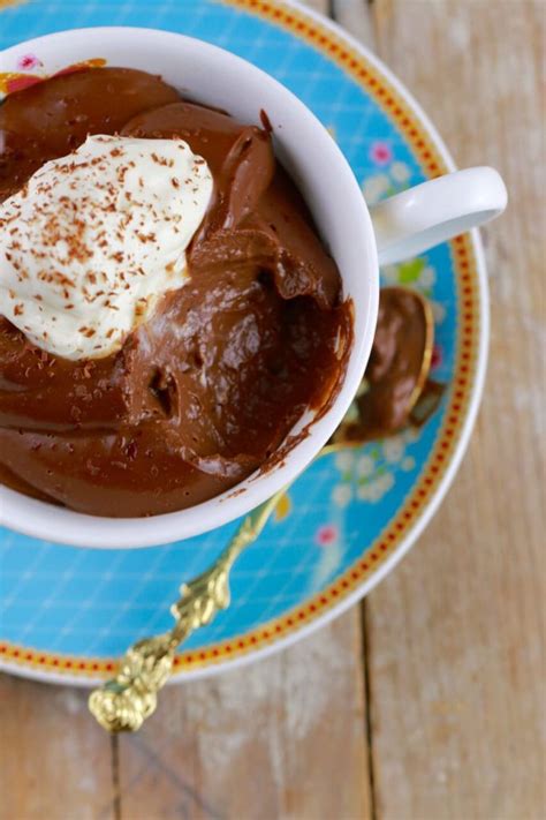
In terms of distance to the camera, between the ornate gold spoon at (213, 581) and the mug handle at (435, 212) the larger belongs to the ornate gold spoon.
The spoon handle at (160, 649) has a depth from the camera of 34.3 centimeters.
Pixel (389, 351) lies at roughly 35.0 centimeters from the camera.
Pixel (241, 612) lies at roughly 34.8 centimeters from the camera.
The estimated depth of pixel (32, 406) from the camera is 28.7 centimeters.
The spoon handle at (160, 649) and the mug handle at (435, 212) are 12.2 centimeters apart.
The distance separating the ornate gold spoon at (213, 581) and pixel (32, 406) is roughly 7.1 centimeters.
Straight-line distance, pixel (389, 351) to pixel (381, 479): 3.0 centimeters.
